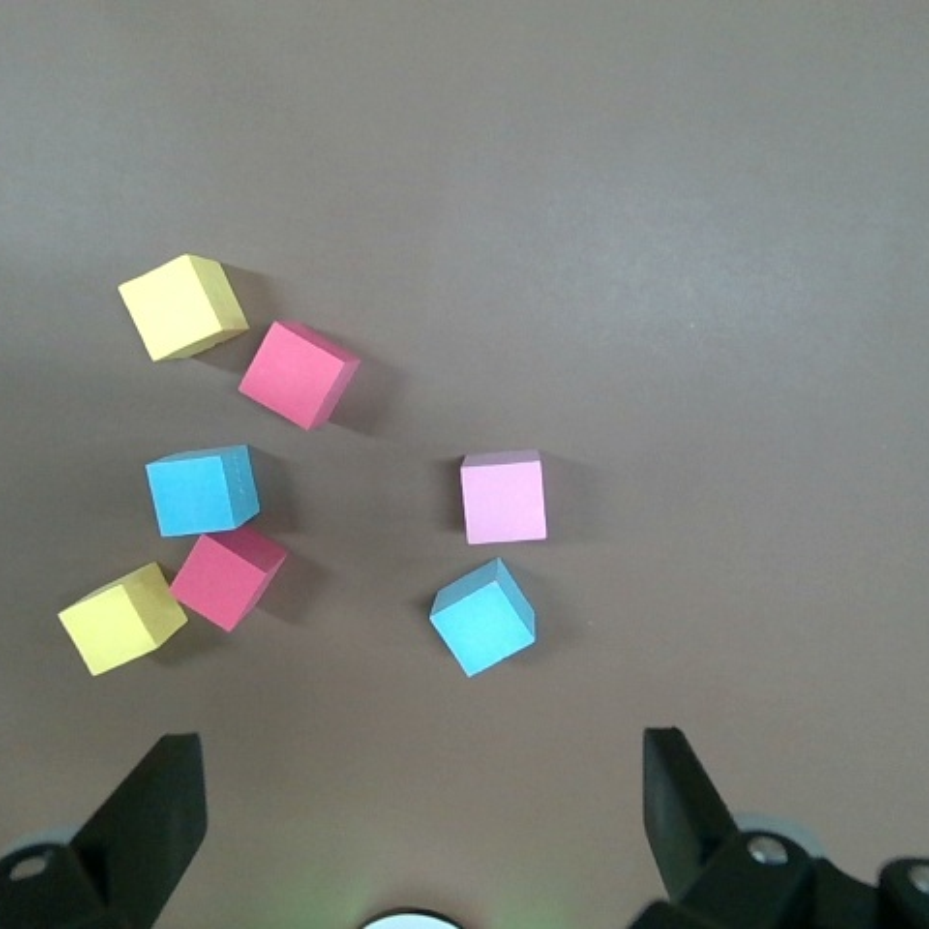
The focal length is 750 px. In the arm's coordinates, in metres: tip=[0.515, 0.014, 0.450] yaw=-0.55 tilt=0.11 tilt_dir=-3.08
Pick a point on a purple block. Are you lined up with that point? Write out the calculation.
Purple block: at (502, 482)
Going straight down, the gripper lands at: (504, 442)
Error right in the picture ≈ 0.001 m
Error up in the picture ≈ -0.022 m
Picture right, in the arm's axes = (cos(yaw), sin(yaw)) = (cos(-0.55), sin(-0.55)) = (0.853, -0.523)
Picture up, in the arm's axes = (-sin(yaw), cos(yaw)) = (0.523, 0.853)
Move = error right * picture right + error up * picture up = 0.001 * (0.853, -0.523) + (-0.022) * (0.523, 0.853) = (-0.011, -0.019) m
Target = tip + move = (0.515, 0.014) + (-0.011, -0.019) = (0.504, -0.005) m
Distance to move = sqrt((-0.011)^2 + (-0.019)^2) = 0.022 m
Lined up (within 0.02 m)? 0.022 >= 0.02, so no
